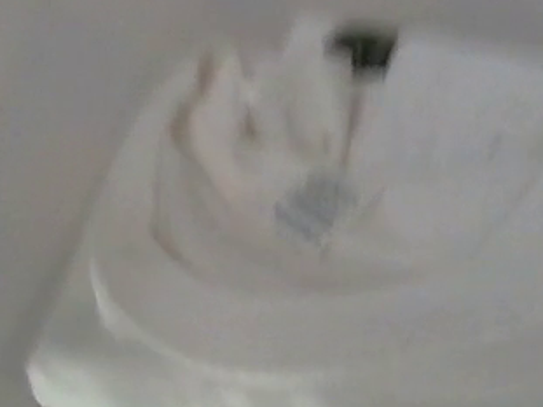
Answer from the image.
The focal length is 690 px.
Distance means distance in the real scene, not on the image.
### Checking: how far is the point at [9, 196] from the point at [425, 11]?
259 mm.

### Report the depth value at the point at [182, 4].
357 mm.

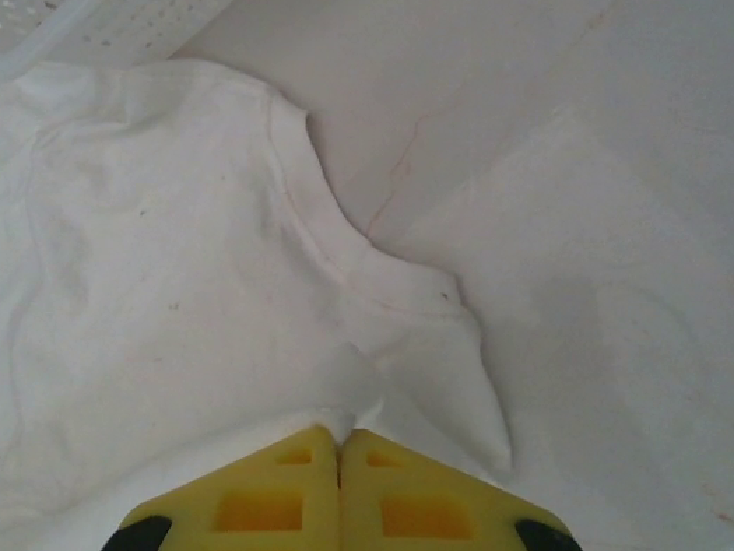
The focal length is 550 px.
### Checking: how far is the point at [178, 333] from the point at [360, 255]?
125 mm.

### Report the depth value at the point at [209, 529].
63 mm.

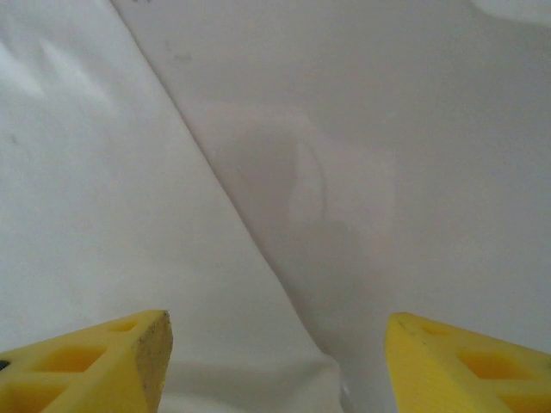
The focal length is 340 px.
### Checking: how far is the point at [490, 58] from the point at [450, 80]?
16 mm.

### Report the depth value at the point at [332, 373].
131 mm.

